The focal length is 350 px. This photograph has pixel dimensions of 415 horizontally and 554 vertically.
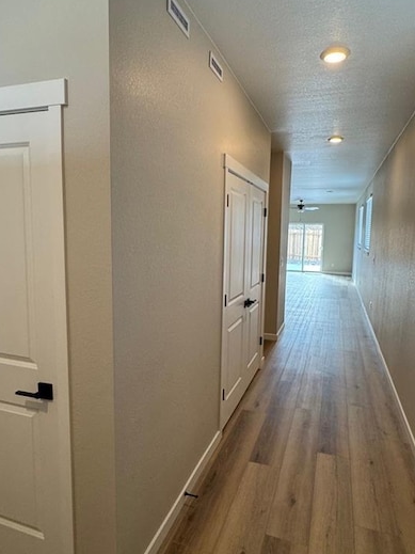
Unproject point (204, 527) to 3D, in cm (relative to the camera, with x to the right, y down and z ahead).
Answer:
(-2, 137, 195)

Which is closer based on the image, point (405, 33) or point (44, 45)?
point (44, 45)

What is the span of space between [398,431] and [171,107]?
3.01 meters

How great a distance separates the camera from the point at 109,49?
1.20 m

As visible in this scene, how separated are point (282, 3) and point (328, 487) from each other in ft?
9.18

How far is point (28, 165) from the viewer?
1.37m

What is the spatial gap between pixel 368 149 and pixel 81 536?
530cm

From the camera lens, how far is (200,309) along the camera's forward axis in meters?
2.25

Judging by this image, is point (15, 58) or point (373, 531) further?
point (373, 531)

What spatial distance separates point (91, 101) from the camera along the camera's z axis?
124 cm

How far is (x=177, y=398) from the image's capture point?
1968mm

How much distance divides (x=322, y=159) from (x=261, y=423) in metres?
4.40

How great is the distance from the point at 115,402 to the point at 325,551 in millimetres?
1395

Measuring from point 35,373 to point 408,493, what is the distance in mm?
2306

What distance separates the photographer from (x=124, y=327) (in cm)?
139

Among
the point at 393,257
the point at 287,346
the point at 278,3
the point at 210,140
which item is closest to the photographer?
the point at 278,3

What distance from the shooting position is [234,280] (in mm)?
2963

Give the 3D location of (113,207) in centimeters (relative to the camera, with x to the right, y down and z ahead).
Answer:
(-34, -25, 128)

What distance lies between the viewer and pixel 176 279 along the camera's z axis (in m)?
1.86

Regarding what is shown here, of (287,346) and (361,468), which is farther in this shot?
(287,346)

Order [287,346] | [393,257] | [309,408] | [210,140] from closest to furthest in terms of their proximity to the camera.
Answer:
[210,140], [309,408], [393,257], [287,346]

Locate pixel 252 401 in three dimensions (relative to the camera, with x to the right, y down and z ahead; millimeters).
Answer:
(438, 1210, 3451)

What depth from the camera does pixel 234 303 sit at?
3.02 meters
